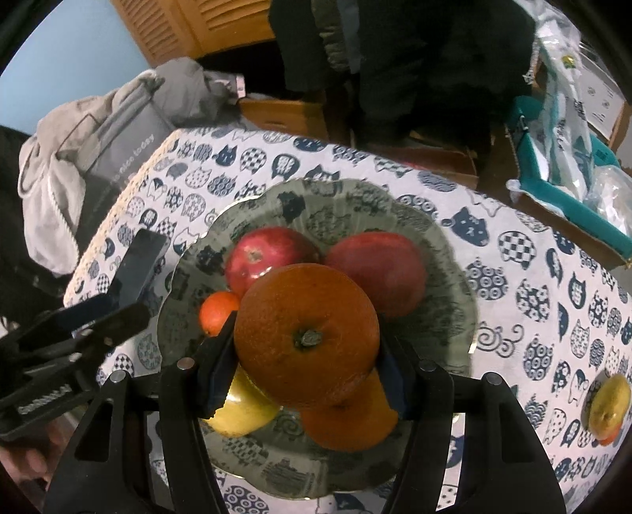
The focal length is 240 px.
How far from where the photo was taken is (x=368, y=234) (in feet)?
0.475

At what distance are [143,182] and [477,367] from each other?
1.623 feet

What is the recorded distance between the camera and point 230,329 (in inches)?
3.76

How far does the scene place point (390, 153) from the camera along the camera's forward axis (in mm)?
589

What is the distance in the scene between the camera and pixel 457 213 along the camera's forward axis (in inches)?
7.19

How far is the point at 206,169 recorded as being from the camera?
31.0cm

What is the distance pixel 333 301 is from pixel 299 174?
0.197m

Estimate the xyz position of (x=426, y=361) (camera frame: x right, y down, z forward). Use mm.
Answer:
(43, 37, 73)

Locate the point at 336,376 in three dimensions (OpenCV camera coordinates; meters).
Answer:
(0.011, 0.041, 0.076)

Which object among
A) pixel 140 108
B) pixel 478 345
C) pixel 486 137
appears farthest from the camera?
pixel 486 137

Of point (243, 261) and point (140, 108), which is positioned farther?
point (140, 108)

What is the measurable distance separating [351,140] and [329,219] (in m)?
0.601

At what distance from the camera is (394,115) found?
34.8 centimetres

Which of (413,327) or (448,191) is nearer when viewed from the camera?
(413,327)

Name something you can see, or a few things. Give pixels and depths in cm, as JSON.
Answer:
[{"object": "green patterned bowl", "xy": [446, 253], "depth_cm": 14.5}, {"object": "orange", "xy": [352, 427], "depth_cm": 11.0}, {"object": "lemon", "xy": [241, 417], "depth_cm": 12.8}, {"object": "small mandarin", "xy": [217, 314], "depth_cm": 17.7}]

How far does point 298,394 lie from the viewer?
0.076 m

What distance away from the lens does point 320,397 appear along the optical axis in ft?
0.255

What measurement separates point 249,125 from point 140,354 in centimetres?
75.6
